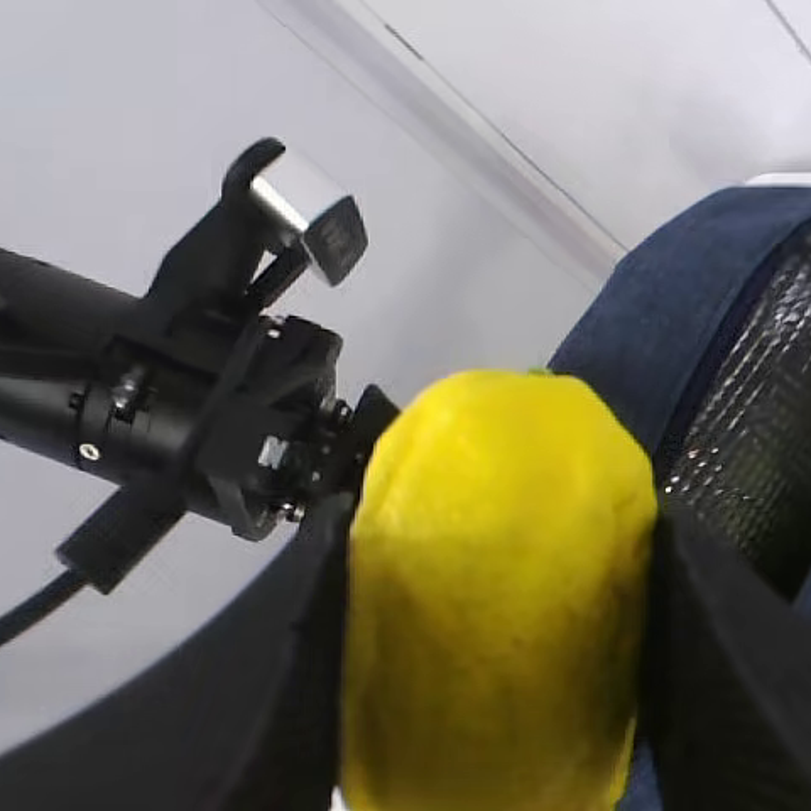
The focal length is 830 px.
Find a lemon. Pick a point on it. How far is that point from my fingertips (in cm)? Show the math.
Where the fingertips would meet: pixel (497, 548), depth ≈ 12.1 cm
Lemon: pixel (504, 522), depth ≈ 9.4 cm
Forward = object depth - fingertip depth = 9.4 - 12.1 = -2.7 cm
Right of the fingertips ≈ 0.1 cm
Down from the fingertips ≈ -0.9 cm
Total distance = sqrt(forward^2 + right^2 + down^2) = sqrt((-2.7)^2 + 0.1^2 + (-0.9)^2) = 2.8 cm
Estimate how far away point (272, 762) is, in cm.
6.9
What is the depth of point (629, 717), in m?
0.104
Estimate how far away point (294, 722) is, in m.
0.077
